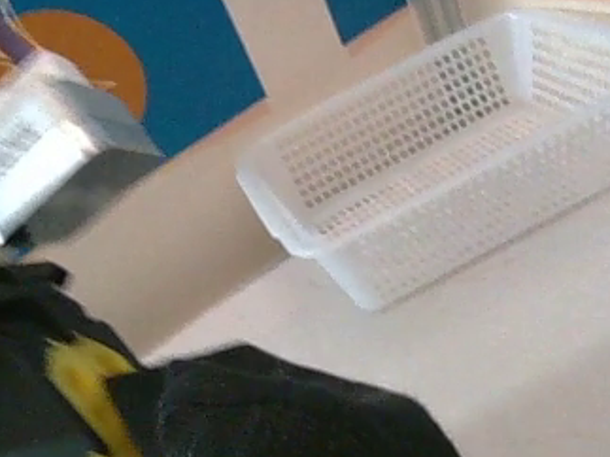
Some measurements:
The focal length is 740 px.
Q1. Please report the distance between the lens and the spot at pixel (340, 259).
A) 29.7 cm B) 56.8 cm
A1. B) 56.8 cm

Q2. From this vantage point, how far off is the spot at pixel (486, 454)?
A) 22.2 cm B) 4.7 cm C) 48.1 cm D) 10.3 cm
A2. C) 48.1 cm

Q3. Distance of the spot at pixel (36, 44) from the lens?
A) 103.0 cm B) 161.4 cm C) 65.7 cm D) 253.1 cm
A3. C) 65.7 cm

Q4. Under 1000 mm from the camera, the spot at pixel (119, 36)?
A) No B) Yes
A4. B) Yes

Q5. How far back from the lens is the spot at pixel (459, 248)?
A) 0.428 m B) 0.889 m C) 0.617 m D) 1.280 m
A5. C) 0.617 m

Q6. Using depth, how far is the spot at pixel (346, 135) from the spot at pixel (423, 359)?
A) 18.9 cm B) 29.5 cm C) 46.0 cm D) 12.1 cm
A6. B) 29.5 cm

